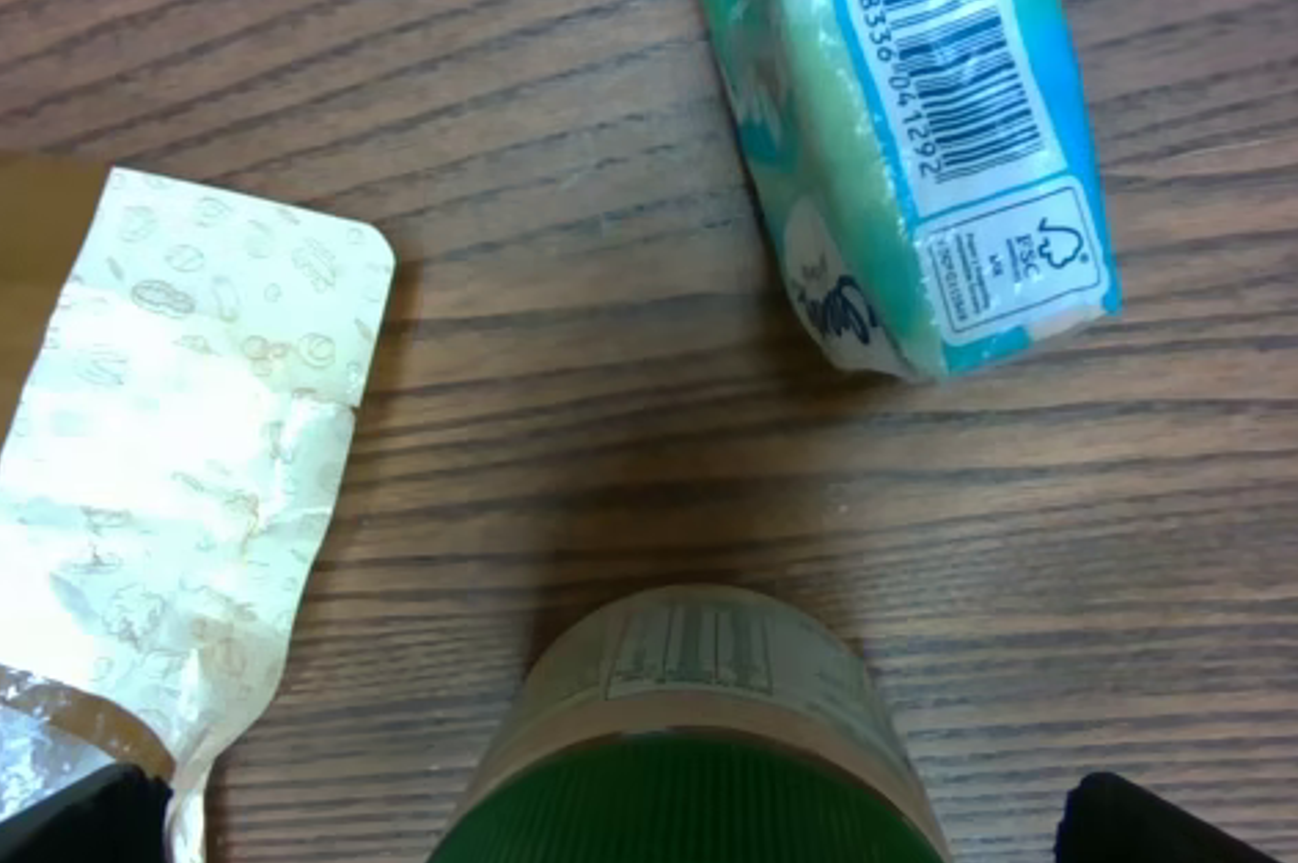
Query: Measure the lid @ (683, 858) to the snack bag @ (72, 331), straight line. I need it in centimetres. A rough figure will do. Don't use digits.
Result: Eleven centimetres.
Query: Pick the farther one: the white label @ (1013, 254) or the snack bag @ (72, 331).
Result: The snack bag.
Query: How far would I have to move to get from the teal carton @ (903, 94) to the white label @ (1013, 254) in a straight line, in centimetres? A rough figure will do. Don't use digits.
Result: Two centimetres.
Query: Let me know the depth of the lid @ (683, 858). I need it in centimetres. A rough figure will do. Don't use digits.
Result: Eight centimetres.
